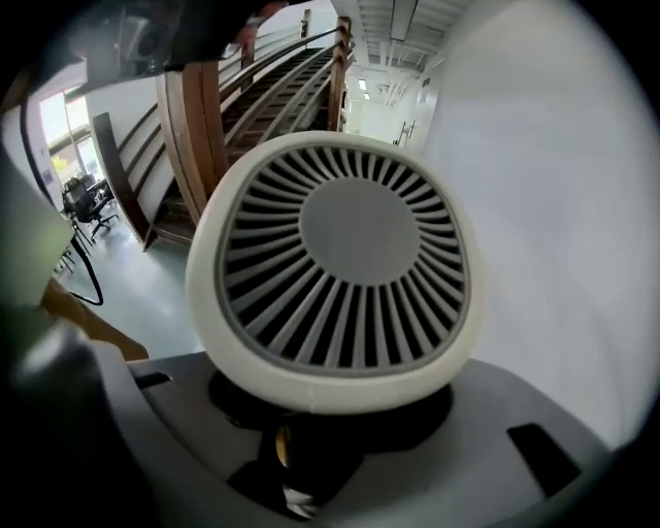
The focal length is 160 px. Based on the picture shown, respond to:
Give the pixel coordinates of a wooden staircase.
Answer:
(262,83)

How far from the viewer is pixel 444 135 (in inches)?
39.77

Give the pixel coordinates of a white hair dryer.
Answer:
(333,277)

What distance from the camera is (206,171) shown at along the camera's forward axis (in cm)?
42.1
